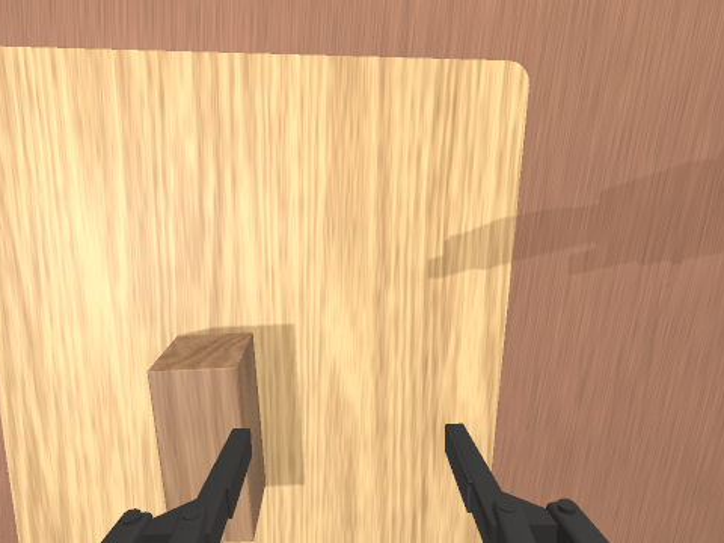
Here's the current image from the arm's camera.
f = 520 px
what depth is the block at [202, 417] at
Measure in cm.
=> 29 centimetres from the camera.
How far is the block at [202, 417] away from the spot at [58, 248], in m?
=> I get 0.15 metres.
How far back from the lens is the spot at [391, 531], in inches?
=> Looks like 15 inches.
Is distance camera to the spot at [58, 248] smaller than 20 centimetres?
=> no
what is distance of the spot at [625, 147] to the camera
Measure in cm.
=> Depth: 33 centimetres.
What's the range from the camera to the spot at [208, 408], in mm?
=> About 292 millimetres.
